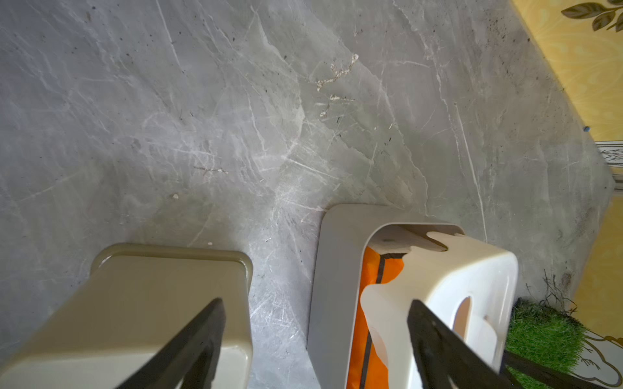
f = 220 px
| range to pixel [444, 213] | 32 cm |
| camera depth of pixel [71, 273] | 17 cm |
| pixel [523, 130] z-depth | 37 cm |
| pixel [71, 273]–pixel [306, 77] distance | 25 cm |
